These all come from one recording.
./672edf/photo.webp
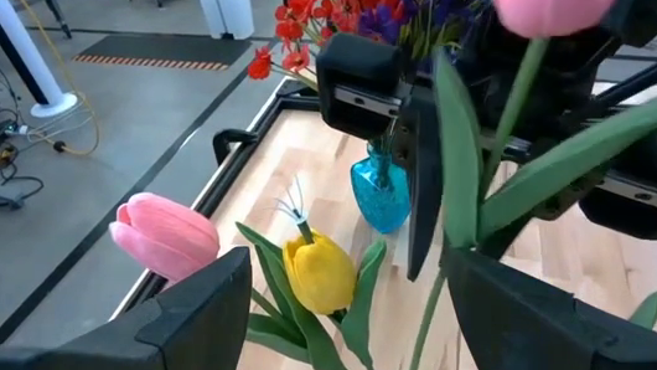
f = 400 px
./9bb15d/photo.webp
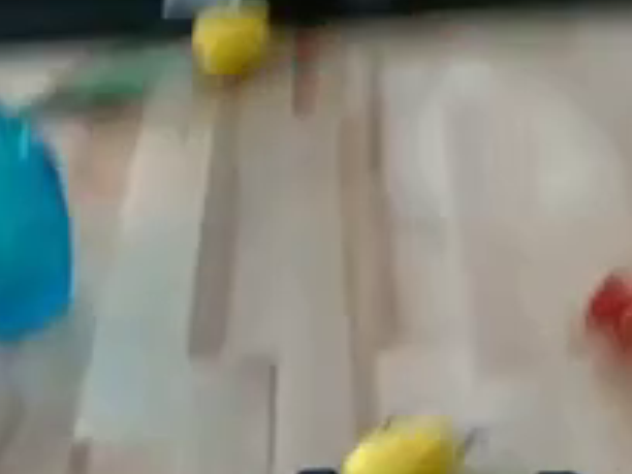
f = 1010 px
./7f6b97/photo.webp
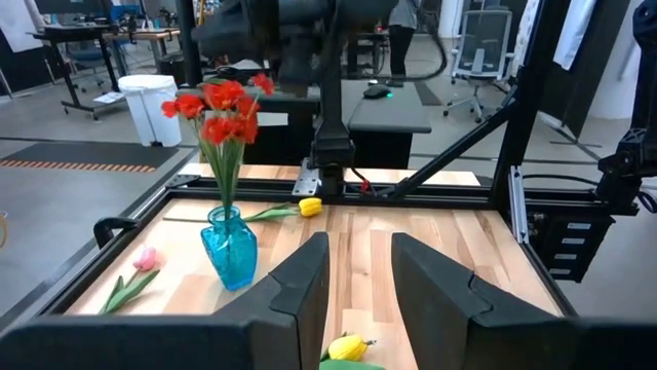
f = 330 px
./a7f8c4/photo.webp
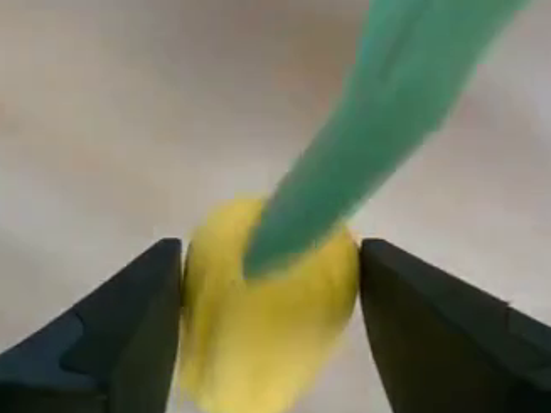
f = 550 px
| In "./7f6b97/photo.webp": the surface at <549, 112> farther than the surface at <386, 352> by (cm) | 320.0 |
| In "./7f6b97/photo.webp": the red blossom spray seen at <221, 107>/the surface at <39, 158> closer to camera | red blossom spray seen at <221, 107> |
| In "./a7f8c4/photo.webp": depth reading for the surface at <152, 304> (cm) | 7.6 |
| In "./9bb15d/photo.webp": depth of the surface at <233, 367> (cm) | 45.2 |
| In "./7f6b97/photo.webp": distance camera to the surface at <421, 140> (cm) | 324.3 |
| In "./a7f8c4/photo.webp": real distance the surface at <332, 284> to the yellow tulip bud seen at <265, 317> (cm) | 1.4 |
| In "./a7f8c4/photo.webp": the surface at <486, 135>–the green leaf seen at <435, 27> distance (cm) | 3.5 |
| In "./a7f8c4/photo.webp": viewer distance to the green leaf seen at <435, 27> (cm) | 14.4 |
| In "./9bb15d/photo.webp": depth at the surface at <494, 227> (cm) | 50.6 |
